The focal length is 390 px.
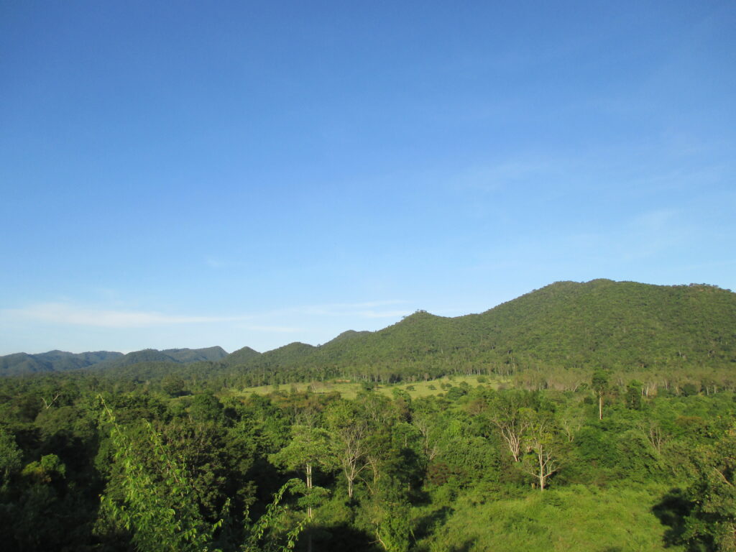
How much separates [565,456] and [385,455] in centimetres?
1914

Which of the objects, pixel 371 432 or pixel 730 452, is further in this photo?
pixel 371 432

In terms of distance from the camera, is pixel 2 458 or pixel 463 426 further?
pixel 463 426

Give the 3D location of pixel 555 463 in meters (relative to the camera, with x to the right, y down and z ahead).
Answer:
(18.22, 18.22, 37.66)

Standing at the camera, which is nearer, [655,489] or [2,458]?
[2,458]

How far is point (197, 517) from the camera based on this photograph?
780 cm

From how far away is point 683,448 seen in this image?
2878 centimetres

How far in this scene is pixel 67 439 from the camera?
39.6 m

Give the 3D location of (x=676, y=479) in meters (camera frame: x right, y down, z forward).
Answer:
(28.91, 19.08, 36.38)

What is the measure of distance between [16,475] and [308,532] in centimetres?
2200

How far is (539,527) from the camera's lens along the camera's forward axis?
26.4 m

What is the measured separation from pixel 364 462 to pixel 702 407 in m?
53.7

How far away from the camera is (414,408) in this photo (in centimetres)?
6781

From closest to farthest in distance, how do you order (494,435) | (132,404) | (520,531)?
1. (520,531)
2. (494,435)
3. (132,404)

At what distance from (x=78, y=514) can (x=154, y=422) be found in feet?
42.0

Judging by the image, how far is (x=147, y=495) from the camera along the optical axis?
5.85m

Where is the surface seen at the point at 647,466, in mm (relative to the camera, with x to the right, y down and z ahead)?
(28267, 19195, 39219)

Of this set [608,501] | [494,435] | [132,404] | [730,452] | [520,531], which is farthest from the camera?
[132,404]

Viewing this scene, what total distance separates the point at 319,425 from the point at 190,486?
51.4 metres

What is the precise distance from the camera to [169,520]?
19.2 ft

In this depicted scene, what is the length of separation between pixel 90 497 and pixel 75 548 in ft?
42.4

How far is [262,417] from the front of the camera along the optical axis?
5944 centimetres

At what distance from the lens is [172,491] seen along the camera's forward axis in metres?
6.04
